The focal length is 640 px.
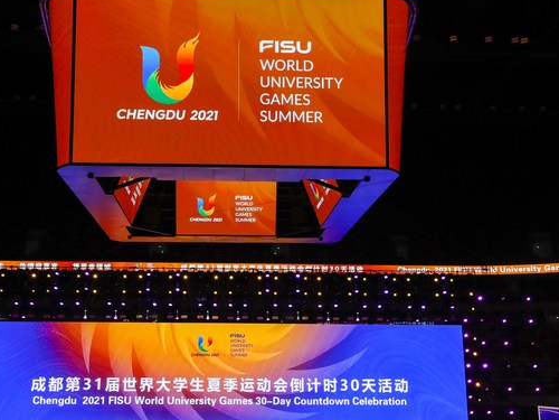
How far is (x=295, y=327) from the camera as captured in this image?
1198 inches

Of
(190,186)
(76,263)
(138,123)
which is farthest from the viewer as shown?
(76,263)

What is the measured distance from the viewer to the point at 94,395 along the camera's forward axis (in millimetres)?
28582

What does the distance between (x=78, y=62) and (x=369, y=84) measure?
10.9 ft

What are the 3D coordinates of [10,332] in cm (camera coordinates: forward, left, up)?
(2874, 1250, -565)

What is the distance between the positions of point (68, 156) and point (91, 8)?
1749mm

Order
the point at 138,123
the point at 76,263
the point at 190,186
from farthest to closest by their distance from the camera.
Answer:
1. the point at 76,263
2. the point at 190,186
3. the point at 138,123

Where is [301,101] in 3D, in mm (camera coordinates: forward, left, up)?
(7437, -237, 1230)

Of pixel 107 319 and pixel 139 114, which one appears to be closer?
pixel 139 114

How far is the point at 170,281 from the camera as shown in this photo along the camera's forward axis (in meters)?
29.4

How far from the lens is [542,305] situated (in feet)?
114

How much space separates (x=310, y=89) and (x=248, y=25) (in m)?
1.02

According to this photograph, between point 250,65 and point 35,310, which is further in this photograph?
point 35,310

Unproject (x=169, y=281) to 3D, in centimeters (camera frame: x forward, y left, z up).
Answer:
(2937, 512, -331)

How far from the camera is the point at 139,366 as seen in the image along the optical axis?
95.6 ft

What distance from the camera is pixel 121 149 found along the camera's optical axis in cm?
703

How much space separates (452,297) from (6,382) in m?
21.3

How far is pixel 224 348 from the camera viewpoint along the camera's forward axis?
2975cm

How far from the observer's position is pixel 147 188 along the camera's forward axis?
35.2 feet

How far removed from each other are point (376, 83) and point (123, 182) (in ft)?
12.1

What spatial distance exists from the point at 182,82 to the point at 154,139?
2.34 ft

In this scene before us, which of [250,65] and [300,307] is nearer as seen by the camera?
[250,65]

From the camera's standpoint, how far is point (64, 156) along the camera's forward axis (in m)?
6.92
